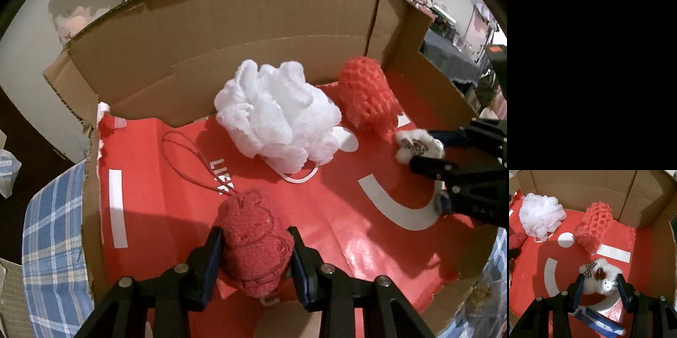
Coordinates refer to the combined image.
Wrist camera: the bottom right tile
farther object (pixel column 566, row 202 | the red knitted pouf near column 596, row 225)	Pixel column 566, row 202.
straight-line distance pixel column 552, row 200 to the white fluffy plush near column 600, row 277	15.5cm.
estimated 3D distance, pixel column 614, row 208 to the box walls near column 579, row 186	7.9cm.
